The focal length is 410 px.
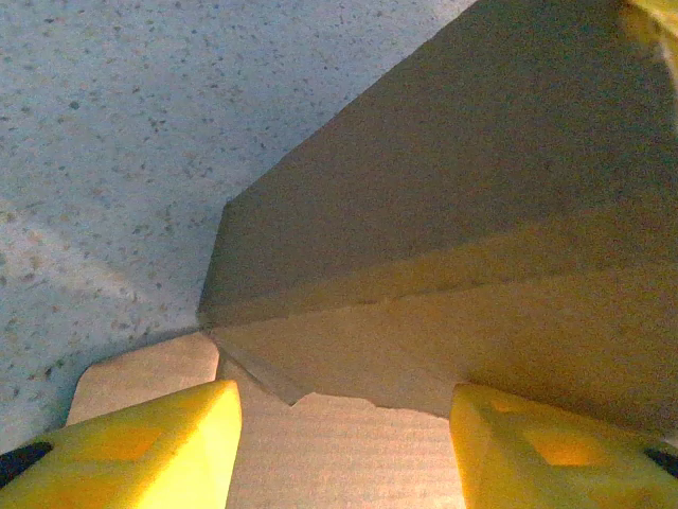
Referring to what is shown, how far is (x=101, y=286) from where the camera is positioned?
145mm

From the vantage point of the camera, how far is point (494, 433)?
0.224ft

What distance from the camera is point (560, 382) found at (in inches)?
3.05

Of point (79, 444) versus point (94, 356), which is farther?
point (94, 356)

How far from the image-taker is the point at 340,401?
19.1 centimetres

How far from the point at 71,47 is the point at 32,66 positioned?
17 mm

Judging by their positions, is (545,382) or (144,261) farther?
(144,261)

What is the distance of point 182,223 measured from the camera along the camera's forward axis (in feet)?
0.55

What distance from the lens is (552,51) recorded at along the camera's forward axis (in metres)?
0.06

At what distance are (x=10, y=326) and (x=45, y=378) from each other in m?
0.02

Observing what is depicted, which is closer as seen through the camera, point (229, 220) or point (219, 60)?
point (229, 220)

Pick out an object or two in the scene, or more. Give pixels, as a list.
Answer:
- box (456, 212)

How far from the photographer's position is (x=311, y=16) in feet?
0.78

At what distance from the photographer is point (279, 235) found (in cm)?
12.5

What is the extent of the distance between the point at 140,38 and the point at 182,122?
0.128ft

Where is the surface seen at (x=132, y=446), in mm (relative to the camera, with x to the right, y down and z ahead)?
(-36, 33, 71)

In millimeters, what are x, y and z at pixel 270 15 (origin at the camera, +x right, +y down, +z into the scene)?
(-36, -127, 218)

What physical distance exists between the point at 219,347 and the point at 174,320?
20 mm
